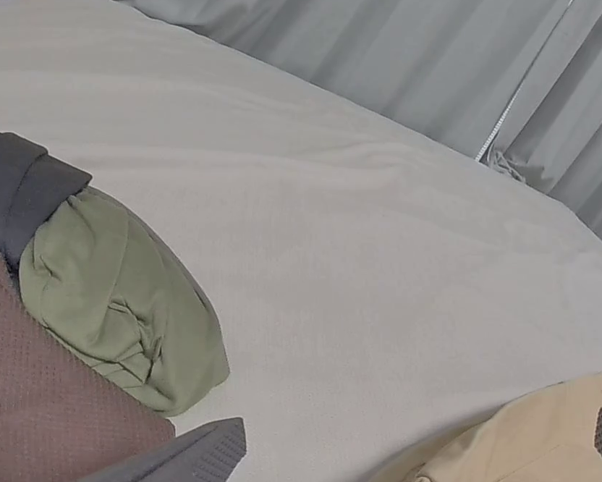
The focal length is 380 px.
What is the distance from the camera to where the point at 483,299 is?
399 millimetres

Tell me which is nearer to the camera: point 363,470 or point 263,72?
point 363,470

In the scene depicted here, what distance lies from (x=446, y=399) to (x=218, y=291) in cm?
18.4

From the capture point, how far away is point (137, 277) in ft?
0.675

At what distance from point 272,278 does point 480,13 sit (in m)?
1.111

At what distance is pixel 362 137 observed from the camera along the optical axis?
2.520 feet

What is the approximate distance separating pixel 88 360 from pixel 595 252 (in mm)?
1225

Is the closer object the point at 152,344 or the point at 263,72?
the point at 152,344

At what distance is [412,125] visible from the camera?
3.879ft

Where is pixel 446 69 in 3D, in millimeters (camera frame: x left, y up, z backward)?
(-437, 552, -1060)

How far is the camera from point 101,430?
14.8 centimetres

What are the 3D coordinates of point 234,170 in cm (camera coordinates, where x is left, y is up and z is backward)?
(7.4, 7.6, -41.5)

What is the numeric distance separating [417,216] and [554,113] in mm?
1055

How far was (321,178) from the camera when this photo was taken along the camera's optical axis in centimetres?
49.4

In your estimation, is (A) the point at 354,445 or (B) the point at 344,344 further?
(B) the point at 344,344

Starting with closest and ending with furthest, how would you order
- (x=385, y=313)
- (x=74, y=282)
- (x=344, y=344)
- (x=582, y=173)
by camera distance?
(x=74, y=282) < (x=344, y=344) < (x=385, y=313) < (x=582, y=173)

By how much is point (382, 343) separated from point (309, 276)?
0.083 metres

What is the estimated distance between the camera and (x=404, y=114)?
1156 mm

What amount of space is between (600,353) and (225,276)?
48.2 cm

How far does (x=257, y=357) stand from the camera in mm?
238

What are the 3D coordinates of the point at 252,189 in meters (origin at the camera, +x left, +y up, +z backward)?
(0.051, 0.054, -0.402)

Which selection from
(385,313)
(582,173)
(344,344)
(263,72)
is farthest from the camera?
(582,173)

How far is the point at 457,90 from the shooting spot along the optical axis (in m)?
1.104
